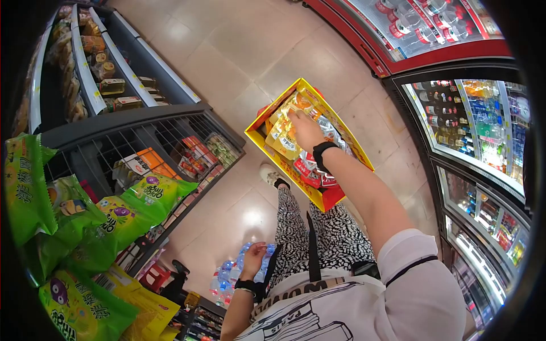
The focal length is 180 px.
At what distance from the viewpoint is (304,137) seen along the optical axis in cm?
42.8

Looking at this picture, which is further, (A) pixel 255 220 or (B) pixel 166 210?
(A) pixel 255 220

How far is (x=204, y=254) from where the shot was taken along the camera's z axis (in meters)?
1.501

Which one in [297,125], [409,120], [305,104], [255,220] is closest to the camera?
[297,125]

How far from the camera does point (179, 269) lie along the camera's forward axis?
1.585 m

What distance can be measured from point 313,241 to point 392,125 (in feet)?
3.382

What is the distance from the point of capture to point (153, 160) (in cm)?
39.6

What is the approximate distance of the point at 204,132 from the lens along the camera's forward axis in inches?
31.00

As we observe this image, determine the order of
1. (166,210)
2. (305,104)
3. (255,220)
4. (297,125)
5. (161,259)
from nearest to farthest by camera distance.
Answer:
(166,210)
(297,125)
(305,104)
(255,220)
(161,259)

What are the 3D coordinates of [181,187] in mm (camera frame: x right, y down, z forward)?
(-179, 35, 314)

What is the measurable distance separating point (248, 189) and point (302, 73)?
0.850 meters

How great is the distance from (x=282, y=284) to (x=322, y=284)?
0.418 feet

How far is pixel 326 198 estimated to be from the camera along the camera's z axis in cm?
54.6

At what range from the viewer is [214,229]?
53.48 inches

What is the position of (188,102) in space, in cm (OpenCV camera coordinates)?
(-47.4, -38.5, 86.8)

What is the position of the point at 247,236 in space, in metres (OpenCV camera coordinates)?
(-0.199, 0.558, 1.375)

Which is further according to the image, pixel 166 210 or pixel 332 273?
pixel 332 273

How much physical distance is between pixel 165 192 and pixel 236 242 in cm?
128.3

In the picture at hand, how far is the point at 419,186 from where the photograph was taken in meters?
1.051

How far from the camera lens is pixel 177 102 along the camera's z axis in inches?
34.15

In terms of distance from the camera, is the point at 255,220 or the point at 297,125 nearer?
the point at 297,125

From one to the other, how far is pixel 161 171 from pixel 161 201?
7.08 inches

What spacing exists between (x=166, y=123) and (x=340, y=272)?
27.74 inches
